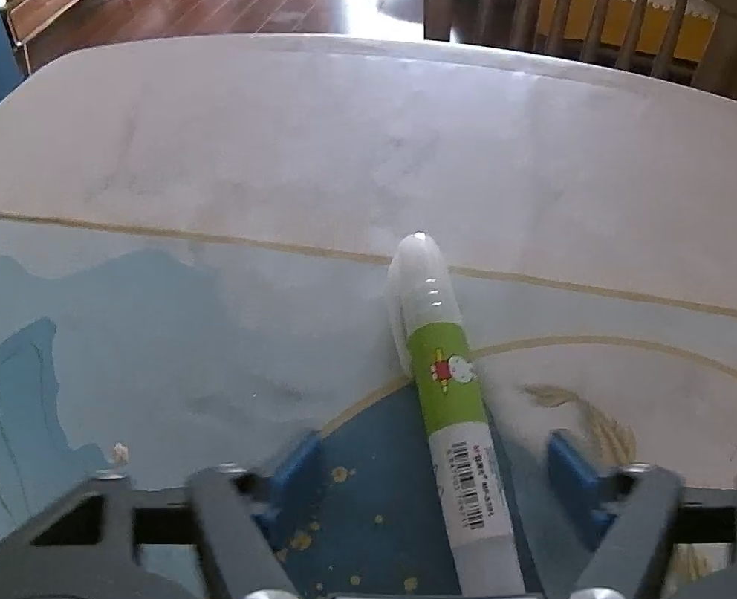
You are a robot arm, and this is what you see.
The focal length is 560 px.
Question: I'd like the distance from the camera to the point at <385, 238>.
Answer: Around 9 in.

Question: Does the point at <475, 322> or the point at <586, 597> sit farther from the camera?
Answer: The point at <475, 322>.

Question: Is the point at <517, 548> or is the point at <11, 411> the farther one from the camera?
Answer: The point at <11, 411>.

Question: What is the distance between the camera and the point at <619, 135>?
Answer: Around 10 in.

Question: Depth reading at the point at <502, 510>?
Answer: Around 5 in.

